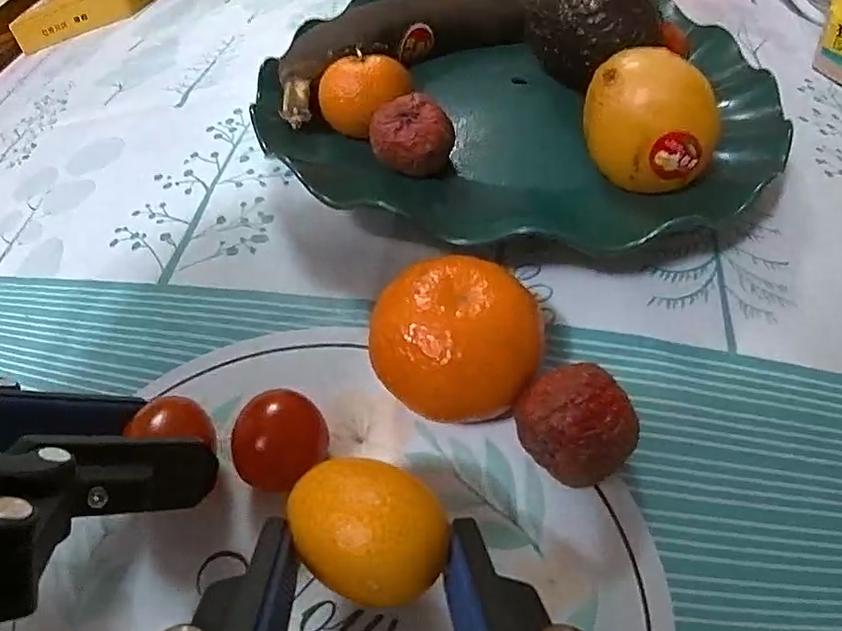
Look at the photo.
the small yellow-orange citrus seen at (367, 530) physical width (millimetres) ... 34
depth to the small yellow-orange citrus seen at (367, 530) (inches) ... 4.0
